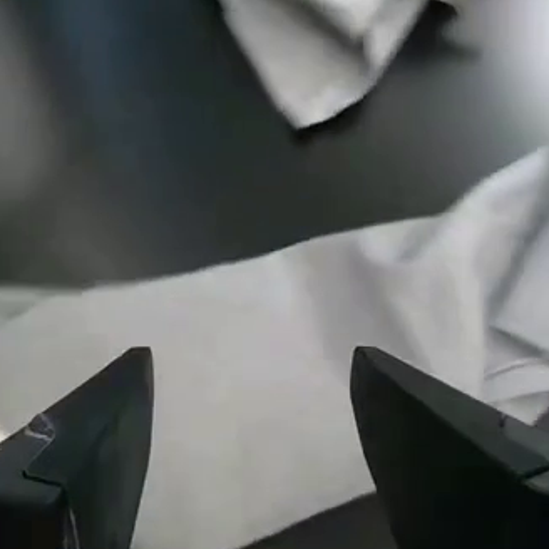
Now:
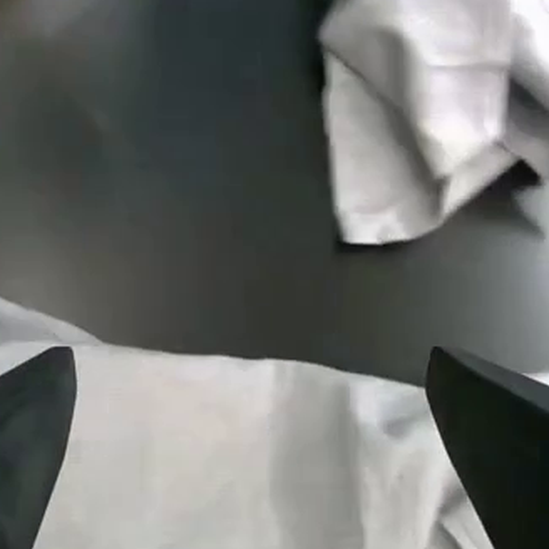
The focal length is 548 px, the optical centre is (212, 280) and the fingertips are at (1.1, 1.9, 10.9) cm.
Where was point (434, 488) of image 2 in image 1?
[470, 287]
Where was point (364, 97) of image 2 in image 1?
[268, 5]
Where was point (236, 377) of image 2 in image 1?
[251, 277]
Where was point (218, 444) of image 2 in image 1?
[258, 336]
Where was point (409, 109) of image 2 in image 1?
out of view
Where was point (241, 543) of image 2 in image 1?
[316, 411]
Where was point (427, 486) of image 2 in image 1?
[462, 289]
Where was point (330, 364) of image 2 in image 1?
[332, 235]
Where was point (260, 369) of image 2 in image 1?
[270, 263]
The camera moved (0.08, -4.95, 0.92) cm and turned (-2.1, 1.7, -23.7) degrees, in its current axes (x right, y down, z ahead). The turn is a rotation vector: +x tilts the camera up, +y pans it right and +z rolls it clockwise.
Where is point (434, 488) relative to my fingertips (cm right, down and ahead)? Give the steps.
Same point in image 1: (470, 287)
Lens distortion: small
Without the rotation = (470, 287) rotated by (2.1, -1.7, 23.7) degrees = (430, 366)
Parallax in y = 366 - 488 = -122 px
Pixels from centre = 366 - 280 = 86 px
Depth = (focal length × move down - pixels from centre × move ahead) / parallax = (548 × (-4.95) - 86 × 0.92) / (-122) = (-2712.6 - 79.12) / (-122) = -2791.72 / (-122) = 22.9 cm
Right of the camera = (x - centre x) × depth / focal length = (434 - 212) × 22.9 / 548 = 9.3 cm
Down from the camera = (y - centre y) × depth / focal length = (488 - 280) × 22.9 / 548 = 8.7 cm
From the fingertips = (right, down, depth) - fingertips = (9.3, 8.7, 22.9) - (1.1, 1.9, 10.9) = (8.2, 6.8, 12.0) cm
Between the fingers? no
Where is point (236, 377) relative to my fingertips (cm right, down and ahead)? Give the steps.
Same point in image 1: (251, 277)
Lens distortion: small
Without the rotation = (251, 277) rotated by (2.1, -1.7, 23.7) degrees = (237, 270)
Parallax in y = 270 - 377 = -107 px
Pixels from centre = 270 - 280 = -10 px
Depth = (focal length × move down - pixels from centre × move ahead) / parallax = (548 × (-4.95) - (-10) × 0.92) / (-107) = (-2712.6 - (-9.2)) / (-107) = -2703.4 / (-107) = 25.3 cm
Right of the camera = (x - centre x) × depth / focal length = (236 - 212) × 25.3 / 548 = 1.1 cm
Down from the camera = (y - centre y) × depth / focal length = (377 - 280) × 25.3 / 548 = 4.5 cm
From the fingertips = (right, down, depth) - fingertips = (1.1, 4.5, 25.3) - (1.1, 1.9, 10.9) = (0.0, 2.6, 14.4) cm
Between the fingers? no
